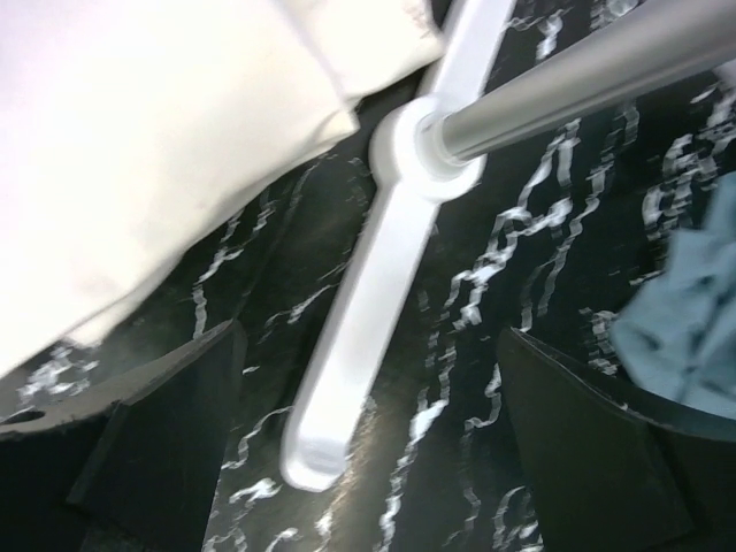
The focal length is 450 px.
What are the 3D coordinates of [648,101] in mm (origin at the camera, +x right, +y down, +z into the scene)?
(205, -133, 331)

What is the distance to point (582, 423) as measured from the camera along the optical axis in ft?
0.293

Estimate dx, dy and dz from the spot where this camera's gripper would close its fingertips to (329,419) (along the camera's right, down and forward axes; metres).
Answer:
(-0.020, 0.050, 0.077)

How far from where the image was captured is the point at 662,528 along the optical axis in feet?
0.218

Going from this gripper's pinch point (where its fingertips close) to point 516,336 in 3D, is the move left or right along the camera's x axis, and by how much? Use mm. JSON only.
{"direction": "right", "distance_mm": 44}

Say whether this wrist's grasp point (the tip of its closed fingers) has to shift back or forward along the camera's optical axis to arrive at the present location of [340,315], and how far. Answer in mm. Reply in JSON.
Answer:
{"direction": "forward", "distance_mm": 85}

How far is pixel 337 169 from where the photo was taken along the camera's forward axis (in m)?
0.251

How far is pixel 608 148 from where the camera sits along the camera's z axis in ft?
1.044

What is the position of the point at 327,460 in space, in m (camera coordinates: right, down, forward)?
(-0.022, 0.089, 0.222)

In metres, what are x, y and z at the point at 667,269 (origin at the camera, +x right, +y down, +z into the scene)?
(0.216, -0.008, 0.327)

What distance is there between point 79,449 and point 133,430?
1.5 centimetres

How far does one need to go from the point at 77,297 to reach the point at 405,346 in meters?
0.165

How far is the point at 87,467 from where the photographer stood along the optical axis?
69mm

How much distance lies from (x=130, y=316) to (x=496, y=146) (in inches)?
7.39

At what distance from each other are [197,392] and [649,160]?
1.156ft

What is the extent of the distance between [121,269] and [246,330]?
0.070 metres

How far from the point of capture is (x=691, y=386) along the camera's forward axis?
31.2cm

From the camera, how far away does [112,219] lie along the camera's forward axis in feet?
0.593

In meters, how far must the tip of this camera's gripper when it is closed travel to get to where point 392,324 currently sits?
0.091

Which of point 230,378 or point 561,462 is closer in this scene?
point 561,462

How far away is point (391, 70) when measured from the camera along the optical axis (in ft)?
0.770

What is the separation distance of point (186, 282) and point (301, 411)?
8.7cm

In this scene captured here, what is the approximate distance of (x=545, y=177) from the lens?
0.299m

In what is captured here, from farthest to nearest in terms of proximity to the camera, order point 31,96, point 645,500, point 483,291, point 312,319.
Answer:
point 483,291 > point 312,319 > point 31,96 > point 645,500

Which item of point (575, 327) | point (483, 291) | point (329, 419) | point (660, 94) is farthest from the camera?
point (660, 94)

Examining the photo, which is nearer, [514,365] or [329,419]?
[514,365]
